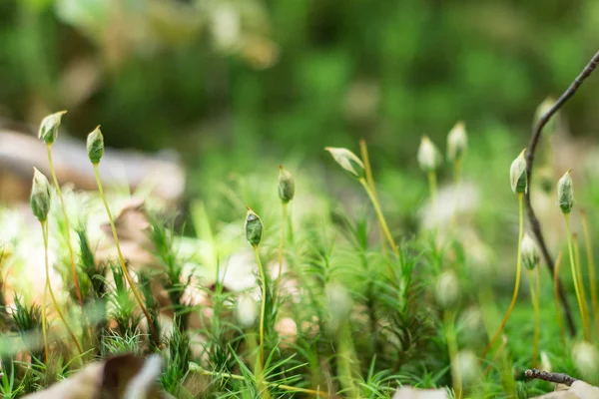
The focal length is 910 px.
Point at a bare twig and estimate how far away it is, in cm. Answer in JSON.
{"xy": [550, 376], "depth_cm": 16.5}
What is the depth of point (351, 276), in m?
0.21
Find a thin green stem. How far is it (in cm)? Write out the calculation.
Pixel: (122, 259)
Endpoints: (94, 164), (156, 345)
Span in the image = √((156 − 94)² + (345 − 164)²) = 191 px
True span ≈ 3.9 cm
Depth = focal length × true span ÷ span in the image = 910 × 3.9 ÷ 191 = 18.6 cm
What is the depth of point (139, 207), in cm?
21.9
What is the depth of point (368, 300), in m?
0.20
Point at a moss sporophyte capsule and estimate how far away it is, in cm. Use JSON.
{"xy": [40, 196], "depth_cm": 16.9}
